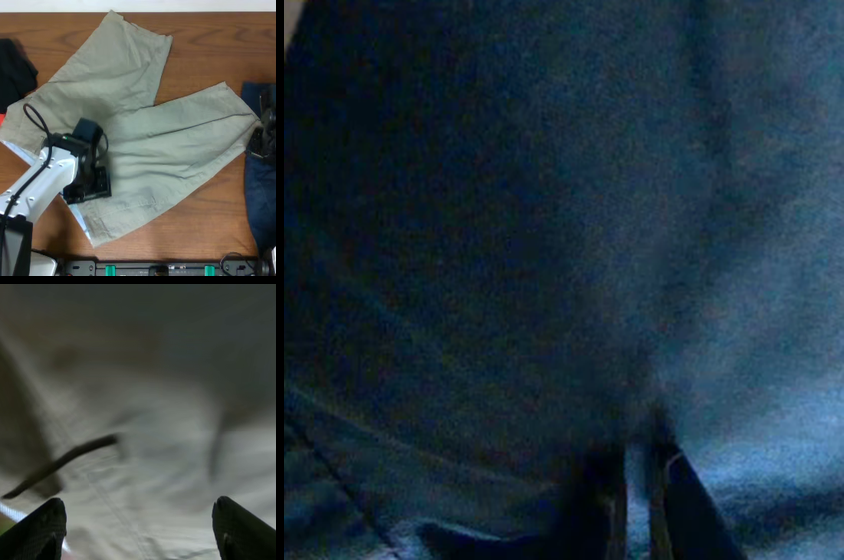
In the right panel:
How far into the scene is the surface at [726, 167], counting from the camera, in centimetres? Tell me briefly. From where the picture was taken, the surface at [726, 167] is about 8.1 centimetres away.
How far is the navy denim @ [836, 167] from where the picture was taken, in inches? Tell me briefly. In camera coordinates, the navy denim @ [836, 167] has a depth of 3.2 inches.
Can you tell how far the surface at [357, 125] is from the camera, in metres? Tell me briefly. The surface at [357, 125] is at a depth of 0.077 metres.
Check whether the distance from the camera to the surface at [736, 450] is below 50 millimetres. No.
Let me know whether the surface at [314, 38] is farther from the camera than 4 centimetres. Yes.
